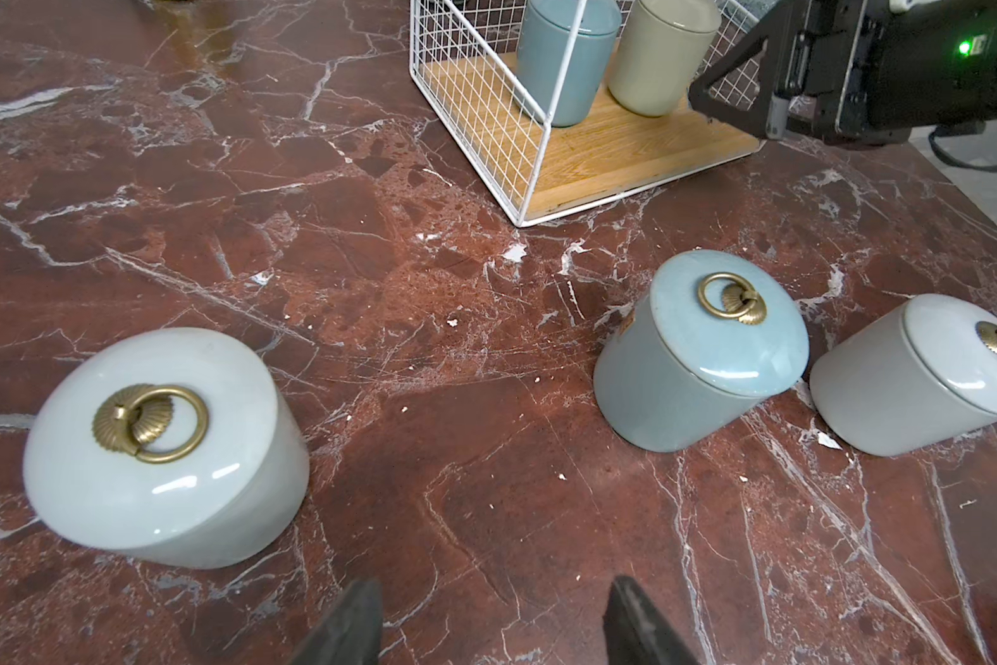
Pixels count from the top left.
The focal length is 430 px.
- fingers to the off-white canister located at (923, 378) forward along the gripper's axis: 14 cm
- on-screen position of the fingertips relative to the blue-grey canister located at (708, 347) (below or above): below
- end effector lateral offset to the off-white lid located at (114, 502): 11 cm to the left
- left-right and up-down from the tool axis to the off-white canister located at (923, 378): 24 cm to the right and 3 cm down
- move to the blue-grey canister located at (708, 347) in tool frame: 10 cm to the right, 0 cm up and 11 cm forward
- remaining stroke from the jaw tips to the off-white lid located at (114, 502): 3 cm
